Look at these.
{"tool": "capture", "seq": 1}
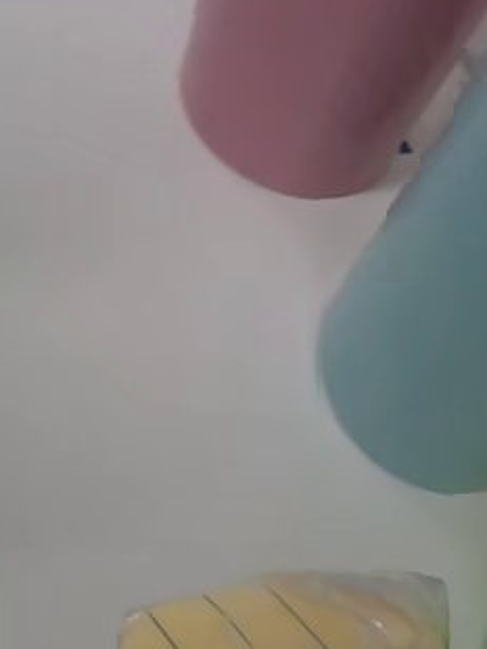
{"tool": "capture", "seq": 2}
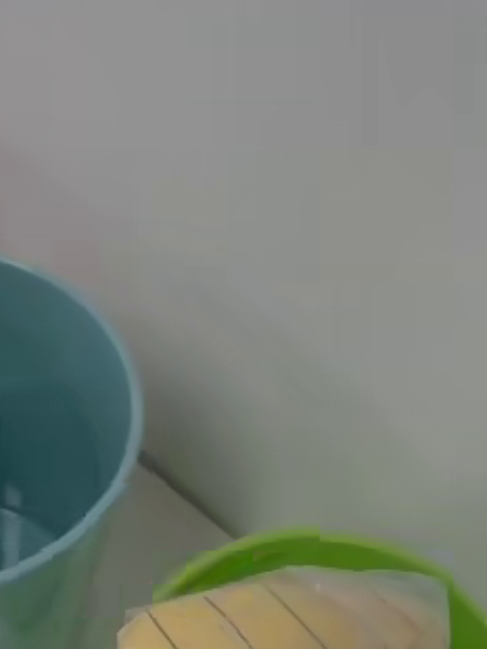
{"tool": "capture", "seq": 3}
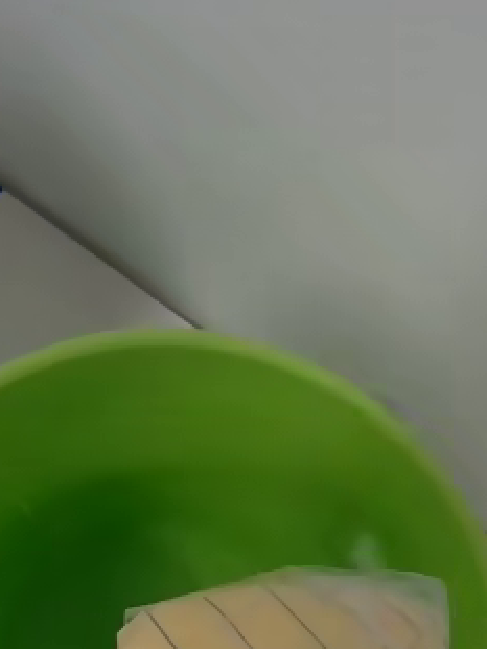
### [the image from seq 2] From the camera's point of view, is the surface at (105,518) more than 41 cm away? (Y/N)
N.

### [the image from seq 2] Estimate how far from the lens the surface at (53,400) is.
Around 42.7 cm.

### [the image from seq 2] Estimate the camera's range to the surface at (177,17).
38.3 cm from the camera.

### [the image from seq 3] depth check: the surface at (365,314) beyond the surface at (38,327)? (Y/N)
N.

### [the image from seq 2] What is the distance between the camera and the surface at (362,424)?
Looks like 43.4 cm.

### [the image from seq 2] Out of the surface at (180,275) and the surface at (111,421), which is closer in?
Looks like the surface at (111,421).

